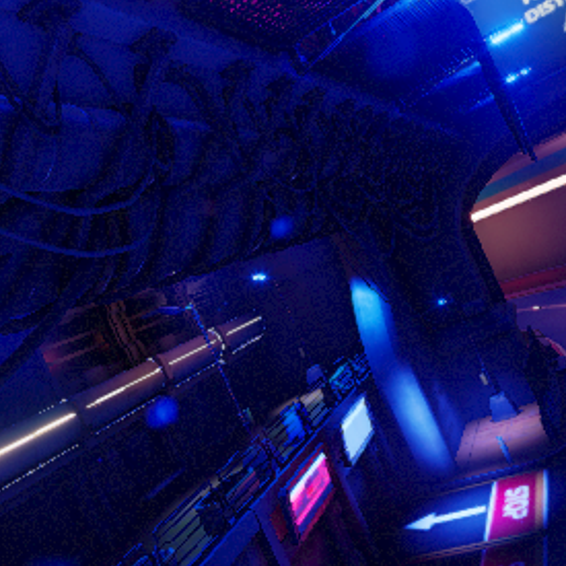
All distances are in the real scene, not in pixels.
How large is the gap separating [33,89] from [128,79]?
2251 millimetres

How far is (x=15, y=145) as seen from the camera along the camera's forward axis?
5260 mm

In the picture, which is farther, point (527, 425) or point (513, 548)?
point (527, 425)

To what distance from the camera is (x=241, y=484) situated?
56.7 ft

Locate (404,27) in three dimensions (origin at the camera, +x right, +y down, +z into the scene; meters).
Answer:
(1.93, -4.15, 11.15)

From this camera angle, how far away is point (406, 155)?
19092 mm

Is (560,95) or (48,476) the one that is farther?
(560,95)

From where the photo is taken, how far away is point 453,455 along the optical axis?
1091 inches

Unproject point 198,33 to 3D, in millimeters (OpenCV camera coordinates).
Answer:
(-922, -2615, 7009)

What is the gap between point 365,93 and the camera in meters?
13.9

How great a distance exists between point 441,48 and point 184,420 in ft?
58.3

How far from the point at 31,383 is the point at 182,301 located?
33.1 feet

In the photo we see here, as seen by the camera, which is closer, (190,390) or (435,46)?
(435,46)

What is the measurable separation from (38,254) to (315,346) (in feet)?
87.9

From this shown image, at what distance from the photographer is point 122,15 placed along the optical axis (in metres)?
5.70

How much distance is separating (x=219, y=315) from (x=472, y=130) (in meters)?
14.1

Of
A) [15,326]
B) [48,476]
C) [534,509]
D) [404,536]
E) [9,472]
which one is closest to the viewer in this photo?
[15,326]

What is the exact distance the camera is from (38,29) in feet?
17.8

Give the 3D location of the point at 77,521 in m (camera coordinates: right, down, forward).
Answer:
(-6.33, 7.31, 19.37)

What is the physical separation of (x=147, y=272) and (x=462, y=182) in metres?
24.0

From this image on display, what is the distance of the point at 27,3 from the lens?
15.9ft

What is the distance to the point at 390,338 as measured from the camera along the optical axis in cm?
2643

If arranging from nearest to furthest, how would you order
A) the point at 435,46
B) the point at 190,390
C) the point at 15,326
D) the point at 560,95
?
the point at 15,326 → the point at 435,46 → the point at 190,390 → the point at 560,95
